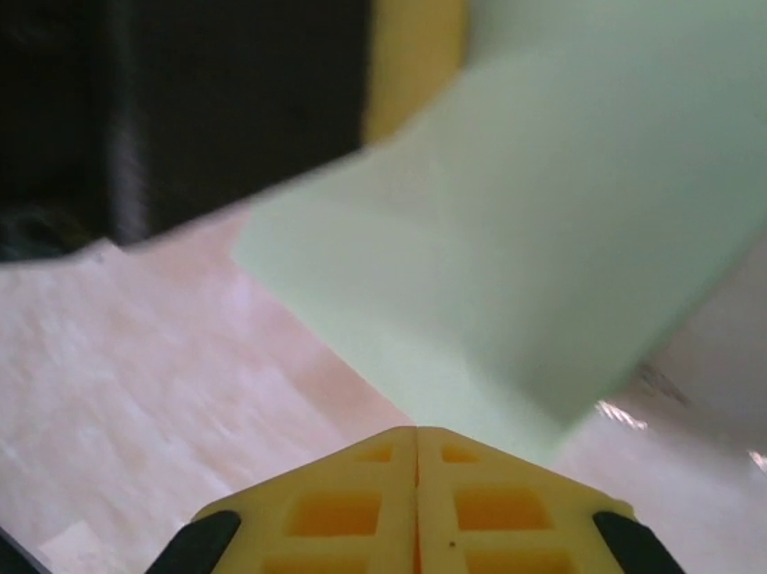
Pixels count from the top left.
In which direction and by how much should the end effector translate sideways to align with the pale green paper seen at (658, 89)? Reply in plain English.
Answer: Seen from the wrist camera, the pale green paper seen at (658, 89) is offset from the fingertips by 4.0cm right.
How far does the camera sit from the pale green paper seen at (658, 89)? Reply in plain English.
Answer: In camera coordinates, the pale green paper seen at (658, 89) has a depth of 9.2cm.
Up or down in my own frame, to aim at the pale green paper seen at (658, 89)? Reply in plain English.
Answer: For the fingers to point right at the pale green paper seen at (658, 89), the wrist-cam view says move up.
